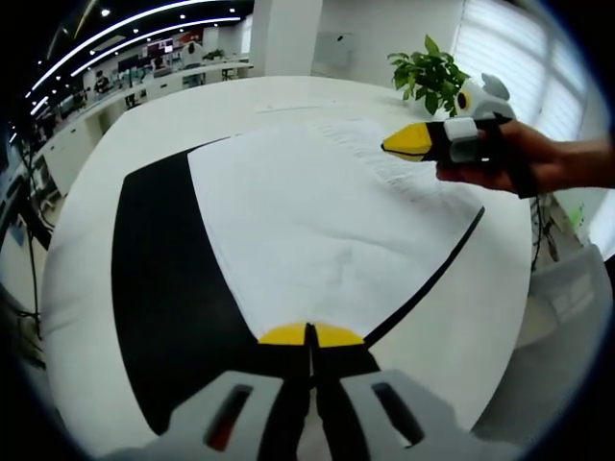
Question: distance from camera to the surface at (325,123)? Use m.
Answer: 0.332m

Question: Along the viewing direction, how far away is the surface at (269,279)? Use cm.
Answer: 13.8cm

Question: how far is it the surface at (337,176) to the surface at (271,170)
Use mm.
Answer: 76mm

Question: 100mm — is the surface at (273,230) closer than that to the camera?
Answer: no

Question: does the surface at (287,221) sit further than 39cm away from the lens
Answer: no

